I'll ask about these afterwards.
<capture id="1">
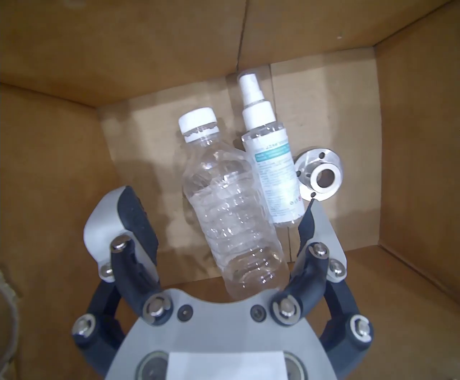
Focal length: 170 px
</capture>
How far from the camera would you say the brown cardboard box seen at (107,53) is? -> 92 mm
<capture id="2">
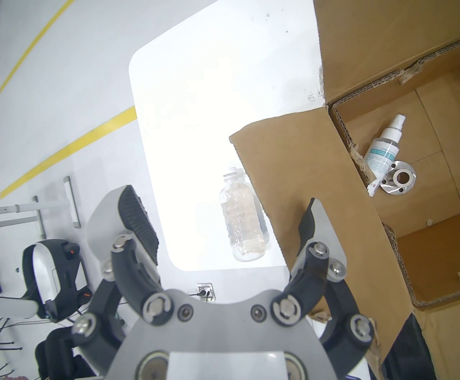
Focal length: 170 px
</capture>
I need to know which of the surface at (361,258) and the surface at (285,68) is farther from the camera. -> the surface at (285,68)
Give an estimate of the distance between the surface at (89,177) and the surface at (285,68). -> 1586 mm
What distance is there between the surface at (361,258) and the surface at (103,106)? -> 1665 mm
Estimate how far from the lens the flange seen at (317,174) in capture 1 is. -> 166 mm
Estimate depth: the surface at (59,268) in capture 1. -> 112 mm
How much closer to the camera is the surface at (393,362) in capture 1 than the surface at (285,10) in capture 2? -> 196 mm
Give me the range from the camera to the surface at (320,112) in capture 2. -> 166 mm
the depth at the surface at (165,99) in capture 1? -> 165 mm
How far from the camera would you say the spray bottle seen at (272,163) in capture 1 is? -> 148 mm
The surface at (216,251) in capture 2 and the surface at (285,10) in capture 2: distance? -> 492 mm
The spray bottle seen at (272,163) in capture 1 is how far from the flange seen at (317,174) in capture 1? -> 53 mm
